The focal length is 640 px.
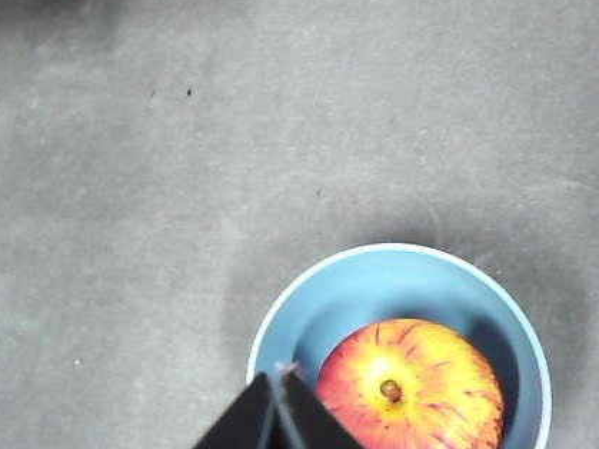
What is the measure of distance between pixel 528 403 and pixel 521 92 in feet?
0.525

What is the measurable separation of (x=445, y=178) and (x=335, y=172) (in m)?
0.058

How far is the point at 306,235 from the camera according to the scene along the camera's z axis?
347mm

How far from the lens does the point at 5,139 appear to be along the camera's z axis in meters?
0.420

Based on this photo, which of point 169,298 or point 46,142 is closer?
point 169,298

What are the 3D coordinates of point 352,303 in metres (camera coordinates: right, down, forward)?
(0.026, 0.039, 0.315)

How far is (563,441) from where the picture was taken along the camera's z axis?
289 millimetres

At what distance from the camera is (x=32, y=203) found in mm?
401

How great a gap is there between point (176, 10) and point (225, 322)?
198mm

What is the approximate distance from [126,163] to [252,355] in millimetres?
169

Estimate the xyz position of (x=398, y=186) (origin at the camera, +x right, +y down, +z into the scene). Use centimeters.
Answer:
(5.2, -2.0, 34.1)

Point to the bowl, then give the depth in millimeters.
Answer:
(303, 311), 298 millimeters

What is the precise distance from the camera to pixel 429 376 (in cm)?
24.7

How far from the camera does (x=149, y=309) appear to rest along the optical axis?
0.361 meters

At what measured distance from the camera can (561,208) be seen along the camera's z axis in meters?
0.316

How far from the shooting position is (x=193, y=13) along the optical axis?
402 millimetres

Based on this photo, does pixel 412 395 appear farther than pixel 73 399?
No

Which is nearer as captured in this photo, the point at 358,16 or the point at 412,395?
the point at 412,395

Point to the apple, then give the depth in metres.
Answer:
(411,408), 0.244 metres
